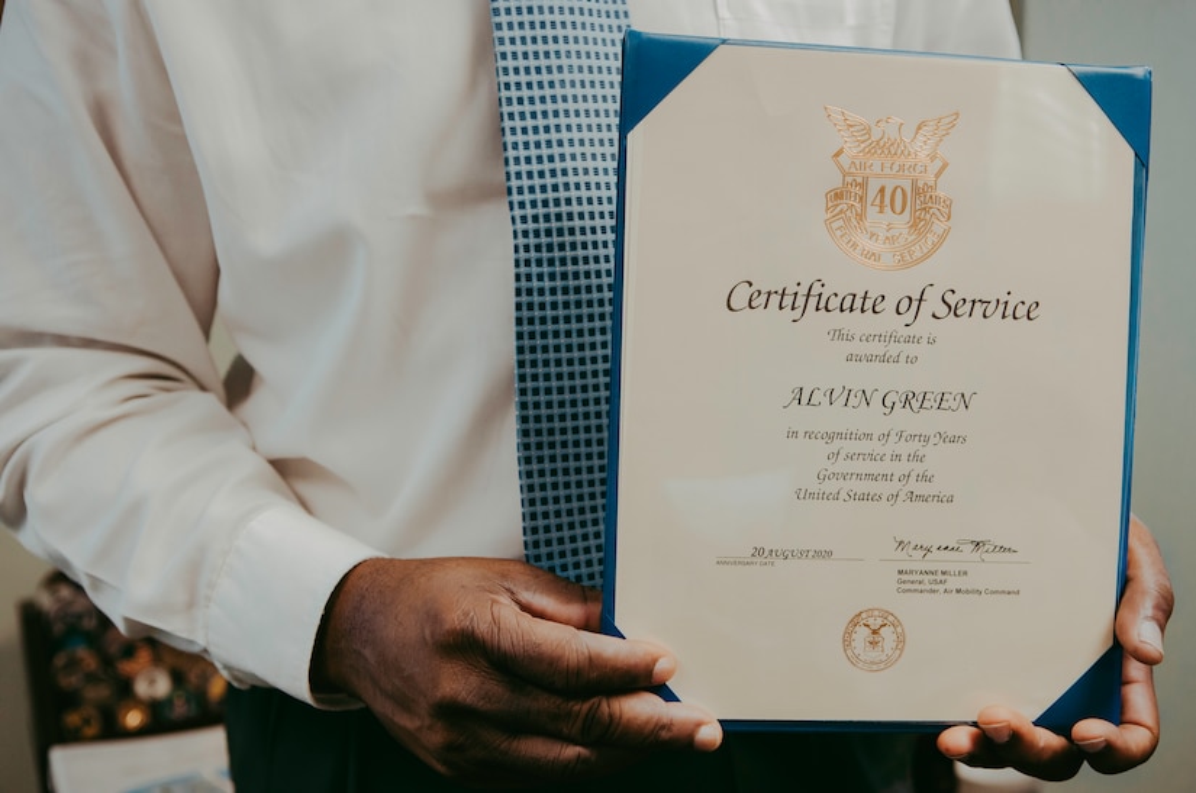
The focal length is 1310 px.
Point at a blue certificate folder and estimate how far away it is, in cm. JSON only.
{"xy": [870, 303], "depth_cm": 55.2}
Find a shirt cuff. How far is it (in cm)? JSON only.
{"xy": [279, 600], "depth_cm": 62.0}
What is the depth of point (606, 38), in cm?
62.3
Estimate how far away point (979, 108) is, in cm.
55.1
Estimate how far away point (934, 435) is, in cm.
55.8
